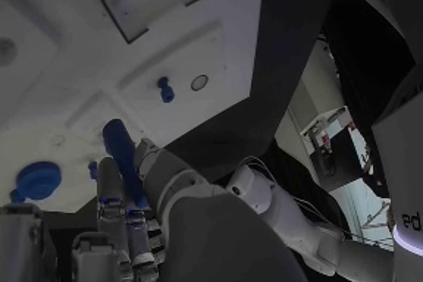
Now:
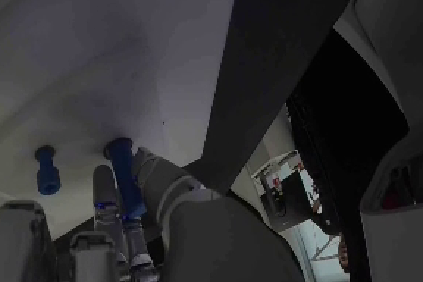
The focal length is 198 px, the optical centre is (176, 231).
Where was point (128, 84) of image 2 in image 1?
[208, 44]
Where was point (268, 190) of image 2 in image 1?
[317, 148]
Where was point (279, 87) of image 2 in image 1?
[303, 41]
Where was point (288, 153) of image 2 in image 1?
[337, 109]
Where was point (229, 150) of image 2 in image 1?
[272, 92]
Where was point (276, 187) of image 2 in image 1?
[326, 144]
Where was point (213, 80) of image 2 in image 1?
[254, 40]
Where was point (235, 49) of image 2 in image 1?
[265, 20]
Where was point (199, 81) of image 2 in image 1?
[245, 41]
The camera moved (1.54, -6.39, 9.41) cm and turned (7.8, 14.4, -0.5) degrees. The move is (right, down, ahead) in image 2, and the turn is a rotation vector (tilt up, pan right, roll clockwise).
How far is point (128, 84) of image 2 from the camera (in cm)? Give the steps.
Same point in image 1: (208, 44)
Lens distortion: too large to triangulate
Depth ≈ 9.4 cm
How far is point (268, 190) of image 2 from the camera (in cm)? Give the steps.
Same point in image 1: (317, 148)
Lens distortion: too large to triangulate
Depth ≈ 157.7 cm
